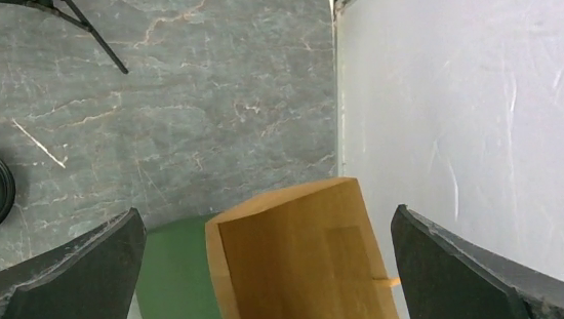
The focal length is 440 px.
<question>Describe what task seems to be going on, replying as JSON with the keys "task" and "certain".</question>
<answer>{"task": "possibly handling or reaching into a brown box-like object", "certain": false}</answer>
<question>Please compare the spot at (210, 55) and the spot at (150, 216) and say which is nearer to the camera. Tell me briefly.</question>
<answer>Should be the spot at (150, 216).</answer>
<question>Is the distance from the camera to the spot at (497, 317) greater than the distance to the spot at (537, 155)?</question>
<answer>no</answer>
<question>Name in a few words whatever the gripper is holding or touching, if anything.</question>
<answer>Nothing clearly held</answer>
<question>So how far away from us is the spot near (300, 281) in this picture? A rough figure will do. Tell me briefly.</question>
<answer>369 mm or so.</answer>
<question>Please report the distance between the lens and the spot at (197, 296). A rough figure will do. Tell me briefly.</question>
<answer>That's 272 mm.</answer>
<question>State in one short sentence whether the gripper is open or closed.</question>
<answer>The gripper is open, with its two dark fingers spread wide apart.</answer>
